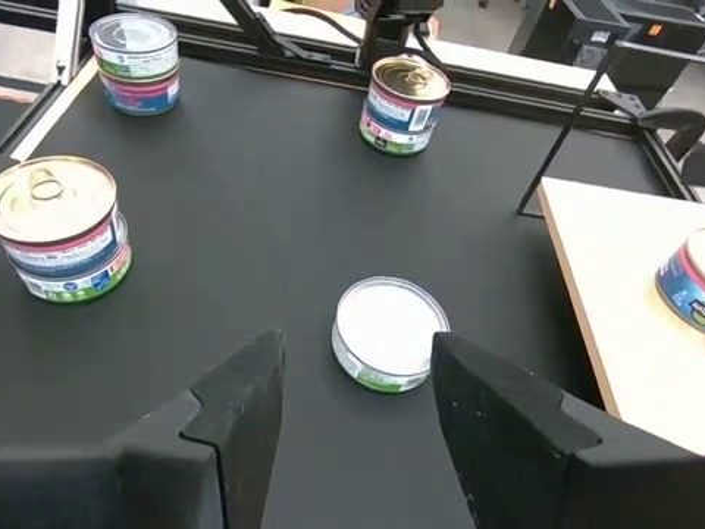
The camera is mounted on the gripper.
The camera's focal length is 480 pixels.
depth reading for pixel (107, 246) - 33.2 cm
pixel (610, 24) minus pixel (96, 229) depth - 158.6 cm
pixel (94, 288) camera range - 34.3 cm
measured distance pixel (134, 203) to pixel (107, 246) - 10.2 cm
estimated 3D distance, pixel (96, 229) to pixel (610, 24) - 216.8 cm
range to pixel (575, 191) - 48.7 cm
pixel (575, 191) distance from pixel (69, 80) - 56.2 cm
